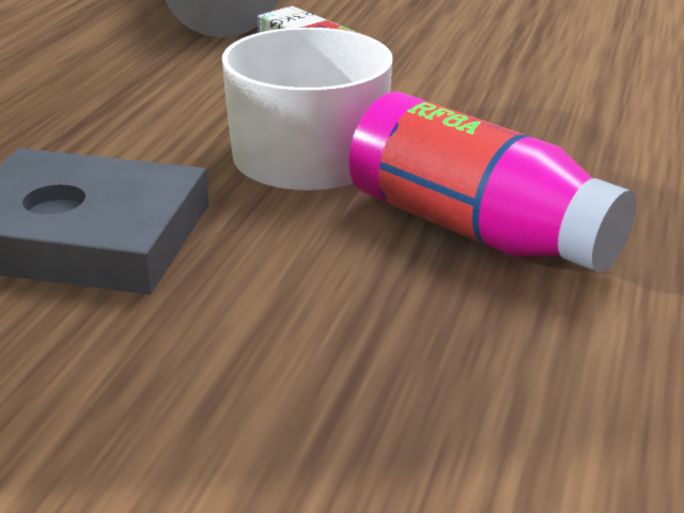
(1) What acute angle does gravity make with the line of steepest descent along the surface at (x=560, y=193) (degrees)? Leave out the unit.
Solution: 47
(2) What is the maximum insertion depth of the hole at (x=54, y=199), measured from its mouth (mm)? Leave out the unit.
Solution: 6
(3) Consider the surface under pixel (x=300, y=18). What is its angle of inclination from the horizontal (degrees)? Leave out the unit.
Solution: 0
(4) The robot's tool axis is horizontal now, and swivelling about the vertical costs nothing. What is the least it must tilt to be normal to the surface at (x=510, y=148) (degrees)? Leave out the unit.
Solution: 75
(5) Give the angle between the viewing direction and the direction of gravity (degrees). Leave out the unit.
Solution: 58
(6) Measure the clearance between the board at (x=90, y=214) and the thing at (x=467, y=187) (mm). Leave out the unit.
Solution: 56
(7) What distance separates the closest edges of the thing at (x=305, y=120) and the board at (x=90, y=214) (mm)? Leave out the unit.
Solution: 26
